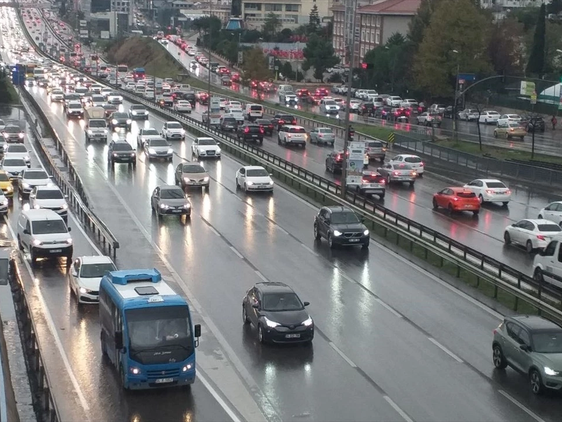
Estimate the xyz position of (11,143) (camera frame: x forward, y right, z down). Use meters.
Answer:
(67.47, -18.46, -4.63)

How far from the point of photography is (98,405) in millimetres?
19422

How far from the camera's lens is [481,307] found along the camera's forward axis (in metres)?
28.0

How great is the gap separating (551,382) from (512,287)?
8.30 m

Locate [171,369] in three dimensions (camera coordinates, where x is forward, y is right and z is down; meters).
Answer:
(19.64, -2.19, 3.17)

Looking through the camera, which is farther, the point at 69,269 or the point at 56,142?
the point at 56,142

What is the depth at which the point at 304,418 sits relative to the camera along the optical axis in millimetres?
18869

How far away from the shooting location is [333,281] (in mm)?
30906

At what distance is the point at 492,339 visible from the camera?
24564 millimetres

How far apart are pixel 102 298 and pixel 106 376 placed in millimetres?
1954

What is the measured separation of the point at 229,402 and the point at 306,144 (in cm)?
5466

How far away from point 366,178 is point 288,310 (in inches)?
974

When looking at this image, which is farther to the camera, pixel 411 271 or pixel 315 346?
pixel 411 271

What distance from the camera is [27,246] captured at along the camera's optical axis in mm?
34666

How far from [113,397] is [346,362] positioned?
18.3 ft

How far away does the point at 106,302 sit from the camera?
857 inches

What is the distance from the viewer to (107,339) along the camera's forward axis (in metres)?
21.8

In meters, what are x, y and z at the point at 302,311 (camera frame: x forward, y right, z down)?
(24.04, 0.54, 2.48)

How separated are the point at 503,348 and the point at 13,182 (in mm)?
35536

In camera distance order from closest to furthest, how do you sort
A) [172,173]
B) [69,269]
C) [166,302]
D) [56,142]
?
[166,302] < [69,269] < [172,173] < [56,142]

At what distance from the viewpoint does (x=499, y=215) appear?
4452cm

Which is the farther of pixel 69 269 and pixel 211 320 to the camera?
pixel 69 269

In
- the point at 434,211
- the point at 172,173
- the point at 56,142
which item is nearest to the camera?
the point at 434,211
